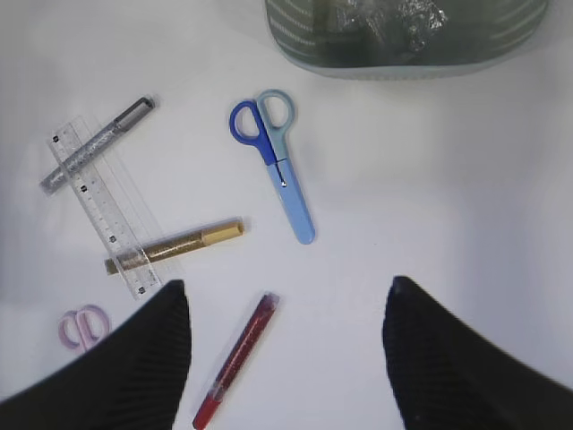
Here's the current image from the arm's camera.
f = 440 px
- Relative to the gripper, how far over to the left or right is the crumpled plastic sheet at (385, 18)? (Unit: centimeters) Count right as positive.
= +7.5
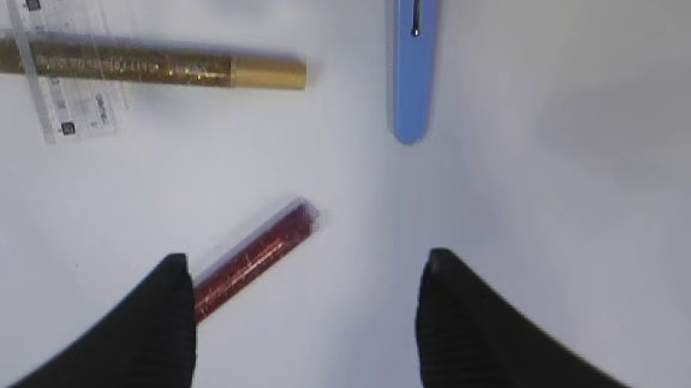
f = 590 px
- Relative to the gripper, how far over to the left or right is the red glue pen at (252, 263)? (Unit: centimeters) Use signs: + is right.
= -2.1
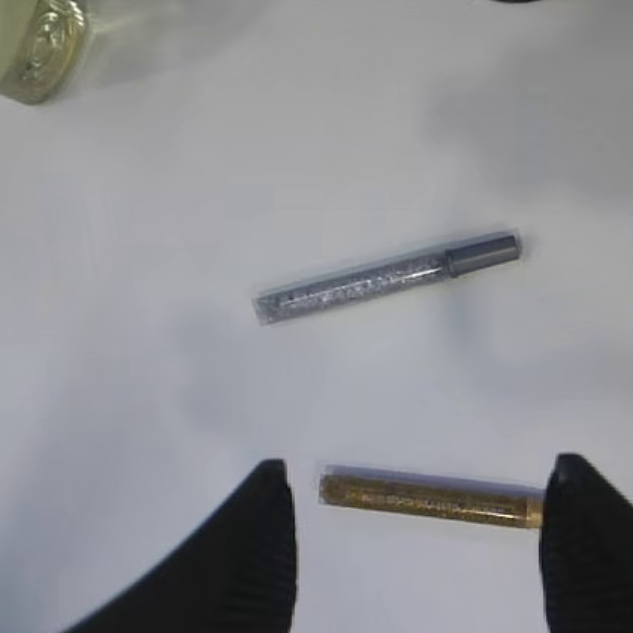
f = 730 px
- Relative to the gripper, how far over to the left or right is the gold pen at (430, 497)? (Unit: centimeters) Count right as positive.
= +1.1
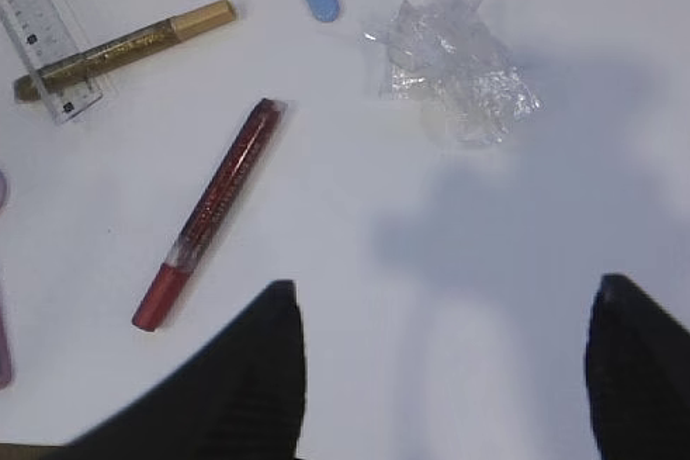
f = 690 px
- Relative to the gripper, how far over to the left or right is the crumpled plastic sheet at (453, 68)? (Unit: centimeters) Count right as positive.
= +1.1
